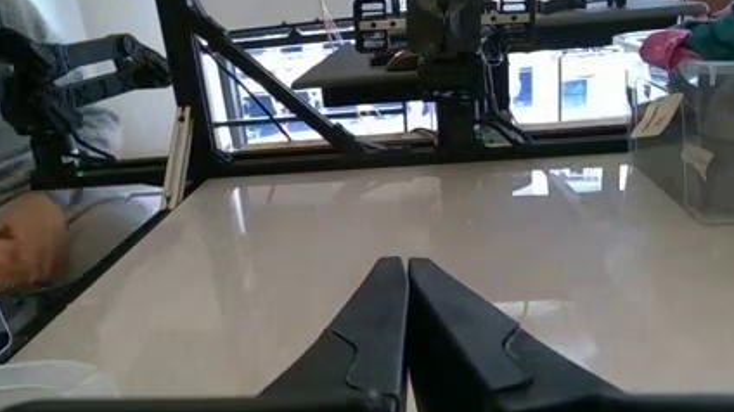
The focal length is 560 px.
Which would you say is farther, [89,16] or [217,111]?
[89,16]

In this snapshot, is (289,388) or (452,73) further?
(452,73)

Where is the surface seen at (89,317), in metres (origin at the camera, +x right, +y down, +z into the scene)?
(-0.227, 0.091, 0.459)

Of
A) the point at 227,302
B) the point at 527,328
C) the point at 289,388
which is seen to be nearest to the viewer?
the point at 289,388

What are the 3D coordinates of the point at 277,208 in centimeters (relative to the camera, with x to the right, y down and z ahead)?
(-10.2, 0.3, 64.9)

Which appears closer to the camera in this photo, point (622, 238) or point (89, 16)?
point (622, 238)

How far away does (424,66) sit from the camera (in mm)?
706

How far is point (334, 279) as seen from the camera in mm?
483

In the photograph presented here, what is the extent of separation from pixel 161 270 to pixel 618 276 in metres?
0.399

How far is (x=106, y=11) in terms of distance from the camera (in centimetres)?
268.9

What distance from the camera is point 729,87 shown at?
1.529 feet

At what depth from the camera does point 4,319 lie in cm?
43.0

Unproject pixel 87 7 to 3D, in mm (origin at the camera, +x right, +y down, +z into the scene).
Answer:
(-1366, -968, 2687)

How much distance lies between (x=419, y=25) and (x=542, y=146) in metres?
0.268

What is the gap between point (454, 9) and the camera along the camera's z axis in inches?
21.05

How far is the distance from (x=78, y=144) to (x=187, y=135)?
0.204 m

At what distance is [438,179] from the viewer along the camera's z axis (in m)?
0.687

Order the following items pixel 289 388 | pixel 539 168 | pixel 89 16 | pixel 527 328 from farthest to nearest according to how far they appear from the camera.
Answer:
pixel 89 16 → pixel 539 168 → pixel 527 328 → pixel 289 388

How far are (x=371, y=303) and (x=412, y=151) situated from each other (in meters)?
0.666

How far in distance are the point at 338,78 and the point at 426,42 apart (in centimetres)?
53.6

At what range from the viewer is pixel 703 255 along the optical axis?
0.466 m

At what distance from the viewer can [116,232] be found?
0.678 m

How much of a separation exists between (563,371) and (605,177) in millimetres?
632
